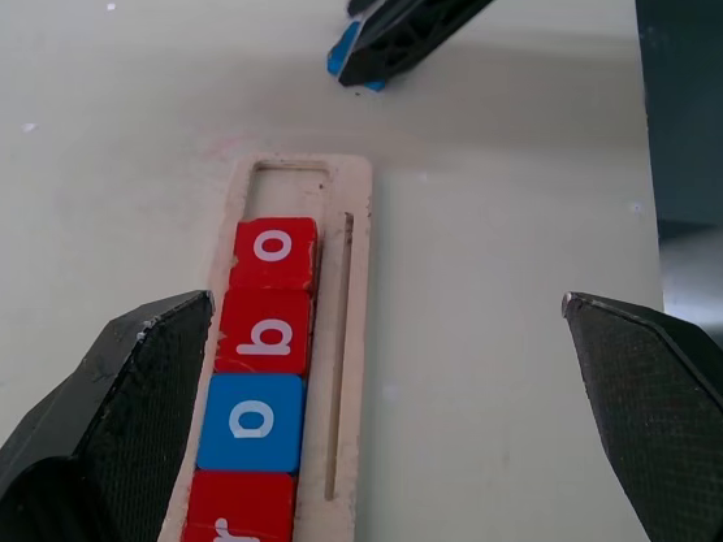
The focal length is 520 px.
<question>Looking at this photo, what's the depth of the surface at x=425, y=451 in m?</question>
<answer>0.167 meters</answer>
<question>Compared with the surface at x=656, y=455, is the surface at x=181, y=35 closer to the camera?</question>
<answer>No</answer>
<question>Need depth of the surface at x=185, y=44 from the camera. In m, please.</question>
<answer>0.259 meters</answer>
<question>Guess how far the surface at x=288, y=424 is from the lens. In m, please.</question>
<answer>0.162 meters</answer>
